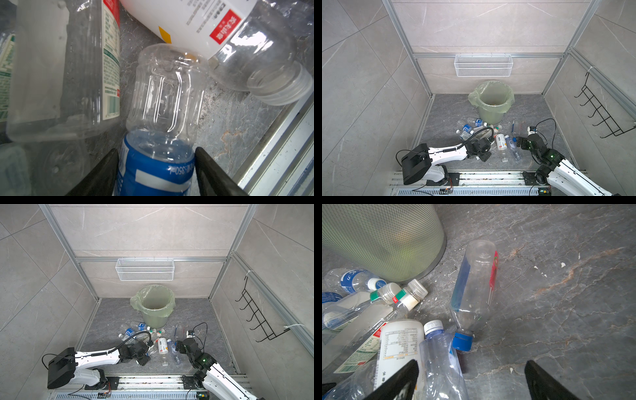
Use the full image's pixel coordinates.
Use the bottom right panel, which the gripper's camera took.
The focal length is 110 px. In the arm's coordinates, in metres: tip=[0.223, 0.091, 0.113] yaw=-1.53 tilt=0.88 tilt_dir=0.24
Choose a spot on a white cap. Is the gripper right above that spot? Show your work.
White cap: pixel (433, 327)
Spot straight below the gripper: (485, 356)
Offset right in the image: about -0.079 m
Offset up in the image: about 0.045 m
Image right, in the arm's axes = (cos(yaw), sin(yaw)) = (cos(-1.53), sin(-1.53)) = (0.041, -0.999)
Image up, in the arm's axes = (-sin(yaw), cos(yaw)) = (0.999, 0.041)
Move = offset right * image right + offset up * image up = -0.079 * (0.041, -0.999) + 0.045 * (0.999, 0.041) = (0.042, 0.081) m
New position = tip + move = (0.223, 0.091) + (0.042, 0.081) = (0.265, 0.172) m
Length of the move = sqrt(0.042^2 + 0.081^2) = 0.091 m
Lined up (within 0.02 m)? 0.091 >= 0.02, so no
